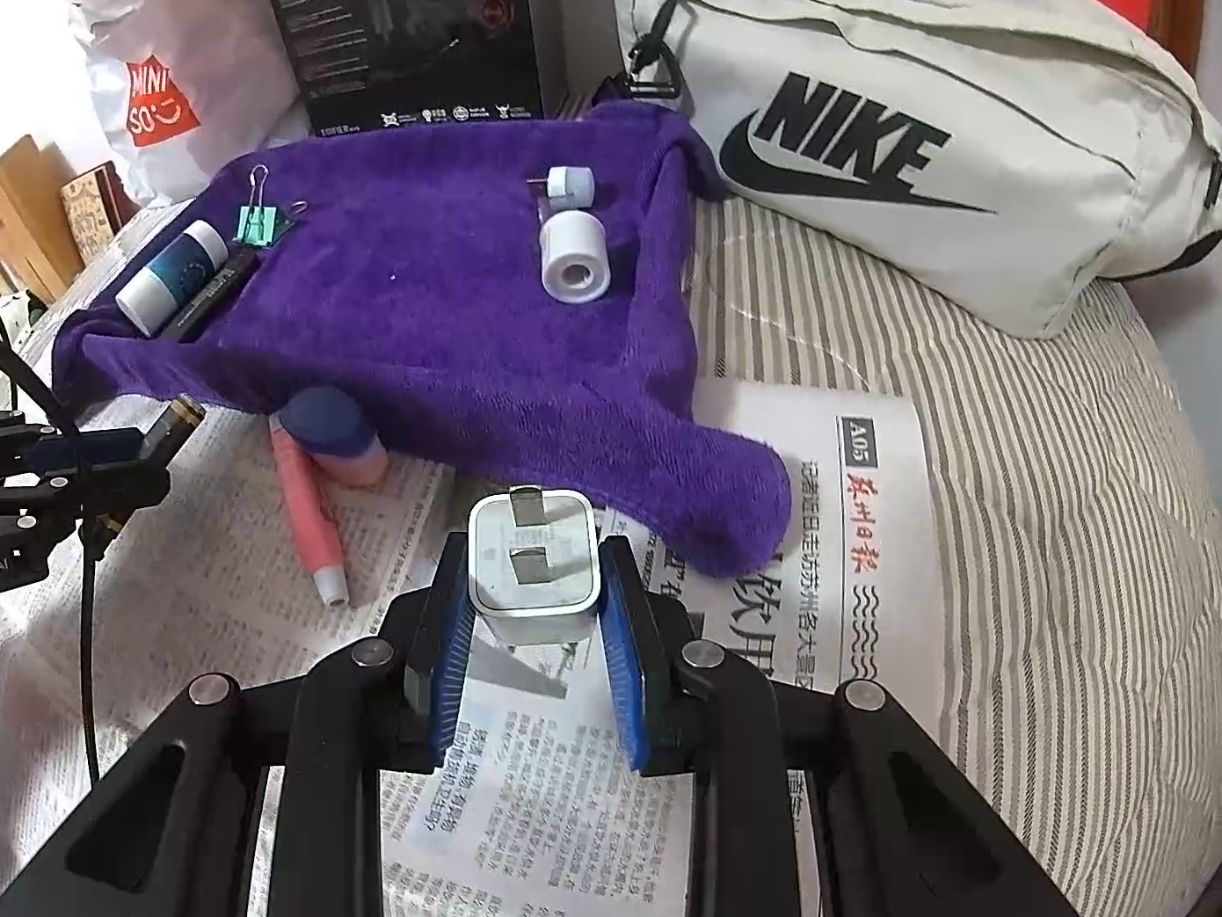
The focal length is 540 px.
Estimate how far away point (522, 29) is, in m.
0.30
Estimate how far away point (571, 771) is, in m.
0.12
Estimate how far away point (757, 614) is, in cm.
14.5
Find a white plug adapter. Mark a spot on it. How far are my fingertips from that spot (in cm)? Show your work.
Where the fingertips would meet: pixel (543, 562), depth ≈ 12.9 cm
White plug adapter: pixel (534, 558), depth ≈ 10.3 cm
Ahead = object depth − fingertip depth = 10.3 − 12.9 = -2.6 cm
Right of the fingertips ≈ -0.2 cm
Down from the fingertips ≈ -0.8 cm
Straight-line distance = √(ahead² + right² + down²) = √((-2.6)² + (-0.2)² + (-0.8)²) = 2.7 cm
